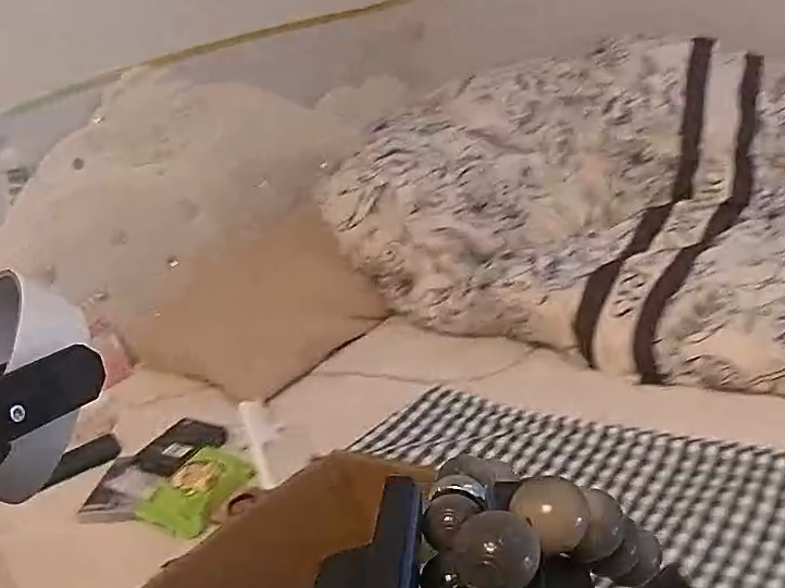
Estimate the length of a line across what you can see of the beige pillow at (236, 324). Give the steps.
Real size ≈ 37.3 cm
Endpoints: (168, 371), (340, 254)
Size in the image = √((340 - 168)² + (371 - 254)²) = 208 px
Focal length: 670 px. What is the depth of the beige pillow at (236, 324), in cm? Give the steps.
Depth = focal length · real size / size in the image = 670 · 37.3 / 208 = 120.1 cm
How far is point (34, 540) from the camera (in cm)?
74.5
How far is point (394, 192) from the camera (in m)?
1.092
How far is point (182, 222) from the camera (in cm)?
135.5
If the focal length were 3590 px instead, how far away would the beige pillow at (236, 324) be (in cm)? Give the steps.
Depth = focal length · real size / size in the image = 3590 · 37.3 / 208 = 643.8 cm
